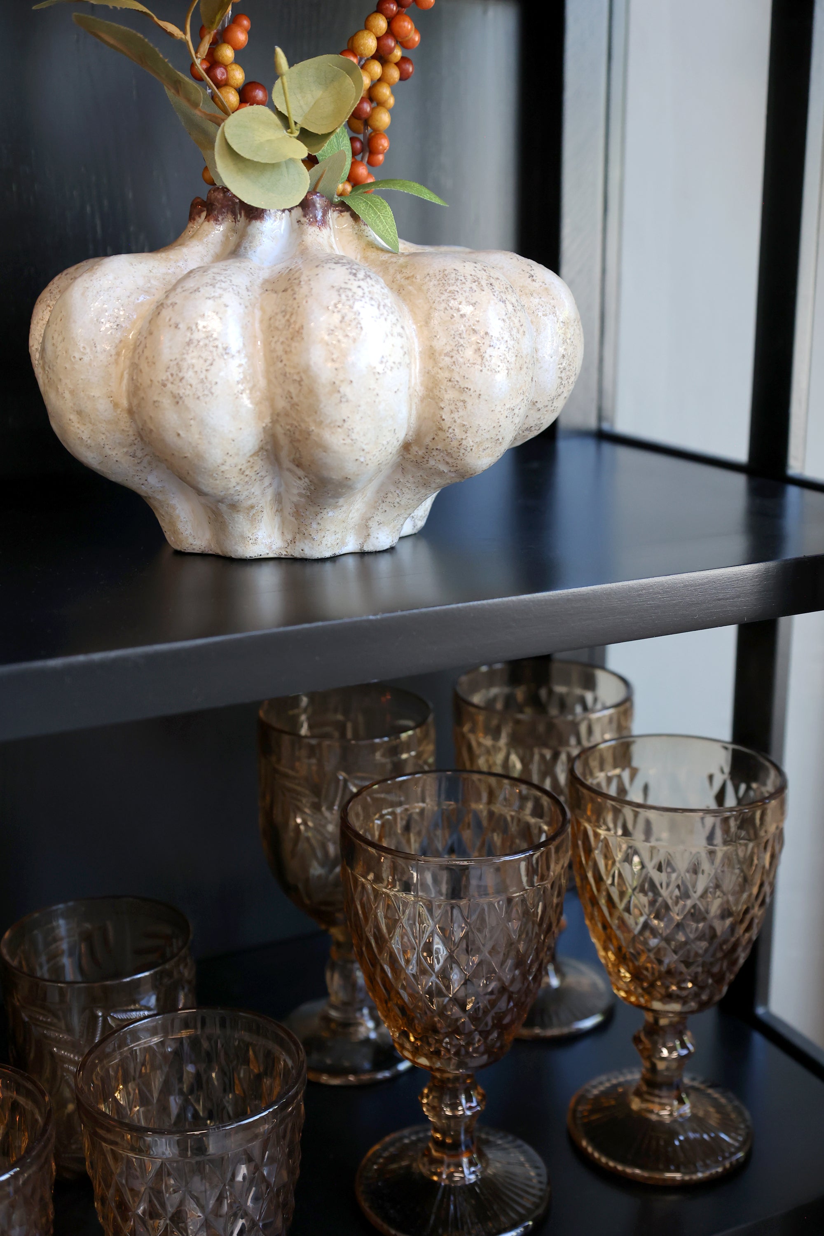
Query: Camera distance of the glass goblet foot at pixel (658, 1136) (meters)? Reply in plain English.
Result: The glass goblet foot at pixel (658, 1136) is at a depth of 0.77 meters.
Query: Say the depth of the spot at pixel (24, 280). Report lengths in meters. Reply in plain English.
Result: Looking through the camera, the spot at pixel (24, 280) is about 0.79 meters away.
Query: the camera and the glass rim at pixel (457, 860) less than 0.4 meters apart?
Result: no
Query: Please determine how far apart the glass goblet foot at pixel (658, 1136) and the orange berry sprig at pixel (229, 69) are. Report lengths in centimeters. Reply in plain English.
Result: The actual distance between the glass goblet foot at pixel (658, 1136) and the orange berry sprig at pixel (229, 69) is close to 46 centimeters.
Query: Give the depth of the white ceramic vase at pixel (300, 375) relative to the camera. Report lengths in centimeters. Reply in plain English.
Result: From where the picture was taken, the white ceramic vase at pixel (300, 375) is about 61 centimeters away.
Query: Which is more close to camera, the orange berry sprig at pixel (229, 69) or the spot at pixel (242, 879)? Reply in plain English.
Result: The orange berry sprig at pixel (229, 69) and the spot at pixel (242, 879) differ in depth, and the closer of them is the orange berry sprig at pixel (229, 69).
